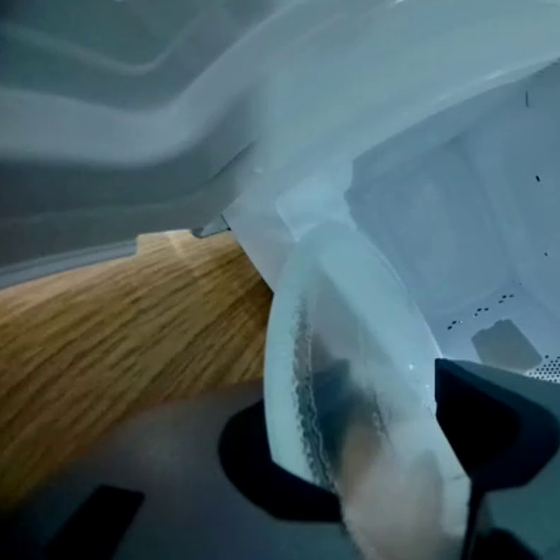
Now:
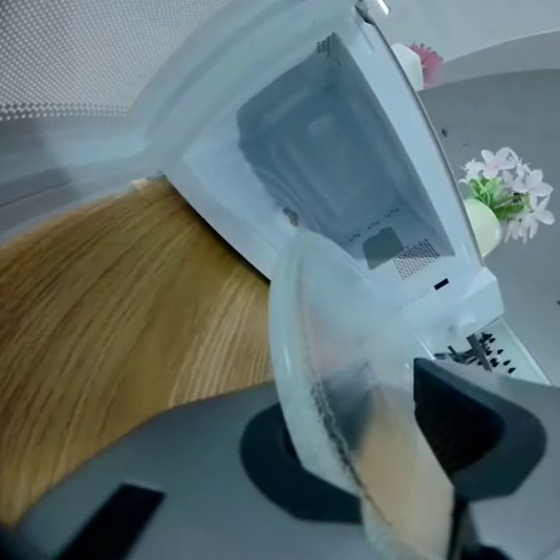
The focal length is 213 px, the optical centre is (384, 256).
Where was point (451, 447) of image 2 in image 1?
on the gripper
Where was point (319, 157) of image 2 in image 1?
[427, 223]
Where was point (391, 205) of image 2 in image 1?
[503, 288]
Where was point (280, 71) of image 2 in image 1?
[483, 85]
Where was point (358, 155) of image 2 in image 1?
[475, 226]
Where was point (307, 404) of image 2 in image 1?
on the gripper
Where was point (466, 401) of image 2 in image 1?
on the gripper
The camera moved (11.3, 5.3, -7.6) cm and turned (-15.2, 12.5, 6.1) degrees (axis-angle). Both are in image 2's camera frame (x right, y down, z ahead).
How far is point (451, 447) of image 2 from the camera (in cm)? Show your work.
In image 1: it moves with the camera, so can't triangulate
Depth by eye ≈ 6.8 cm
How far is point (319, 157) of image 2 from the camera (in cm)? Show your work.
In image 1: (427, 223)
Lens distortion: too large to triangulate
Depth by eye ≈ 38.4 cm
